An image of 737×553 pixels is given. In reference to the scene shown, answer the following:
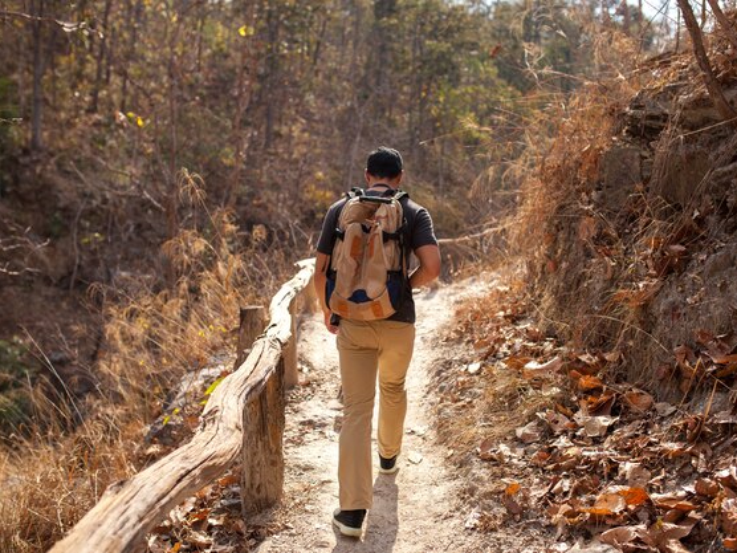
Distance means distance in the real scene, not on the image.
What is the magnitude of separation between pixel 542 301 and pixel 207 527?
3.31 meters

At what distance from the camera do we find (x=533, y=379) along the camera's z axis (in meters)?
4.80

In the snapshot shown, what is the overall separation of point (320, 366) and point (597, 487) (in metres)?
3.86

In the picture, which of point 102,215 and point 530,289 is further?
point 102,215

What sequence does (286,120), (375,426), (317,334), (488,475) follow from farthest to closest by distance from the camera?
(286,120), (317,334), (375,426), (488,475)

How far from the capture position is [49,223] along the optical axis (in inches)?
715

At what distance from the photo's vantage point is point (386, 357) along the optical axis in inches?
151

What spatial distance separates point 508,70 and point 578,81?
23256 millimetres

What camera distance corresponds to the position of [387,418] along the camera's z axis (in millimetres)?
4225

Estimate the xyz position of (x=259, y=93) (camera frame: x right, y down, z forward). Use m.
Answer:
(-3.59, -6.01, 22.83)

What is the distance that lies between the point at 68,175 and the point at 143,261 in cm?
407

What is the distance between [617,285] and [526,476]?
1.65 m

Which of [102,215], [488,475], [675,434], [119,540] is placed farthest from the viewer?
[102,215]

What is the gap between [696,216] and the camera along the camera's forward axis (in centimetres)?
453

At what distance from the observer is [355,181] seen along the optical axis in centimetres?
2360

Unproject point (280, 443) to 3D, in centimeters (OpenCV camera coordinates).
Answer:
(-52, 98, 408)

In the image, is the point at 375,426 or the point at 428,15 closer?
the point at 375,426

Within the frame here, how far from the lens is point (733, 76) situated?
4.69 m

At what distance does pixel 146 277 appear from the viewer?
12.6 meters

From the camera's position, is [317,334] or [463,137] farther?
[463,137]

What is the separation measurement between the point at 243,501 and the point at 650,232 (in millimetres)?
3242

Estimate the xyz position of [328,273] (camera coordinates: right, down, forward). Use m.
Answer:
(-0.22, -0.01, 3.80)

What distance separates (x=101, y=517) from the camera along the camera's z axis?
7.11 ft
